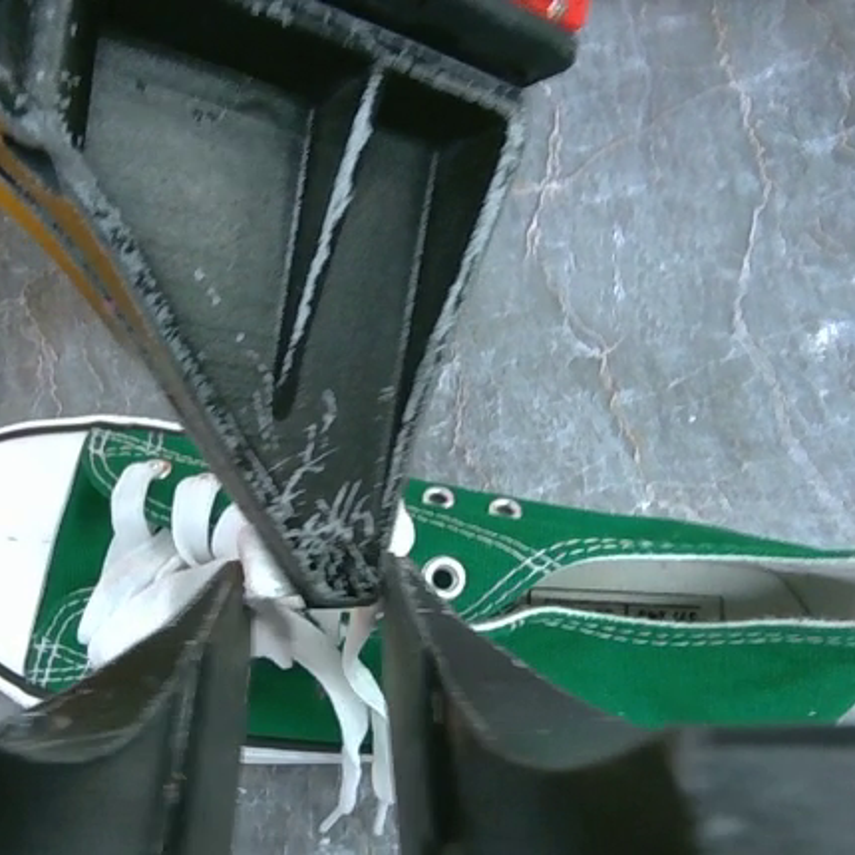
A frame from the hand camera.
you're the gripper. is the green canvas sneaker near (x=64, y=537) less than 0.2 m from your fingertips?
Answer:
Yes
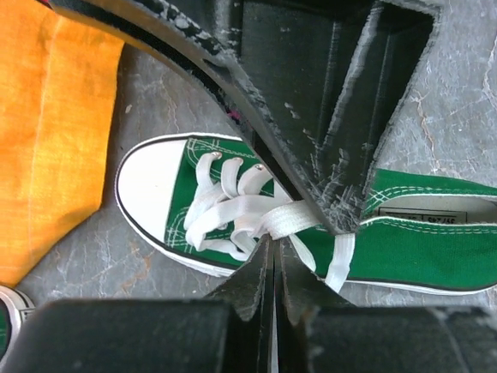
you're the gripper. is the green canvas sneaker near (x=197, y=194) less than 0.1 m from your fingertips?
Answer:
Yes
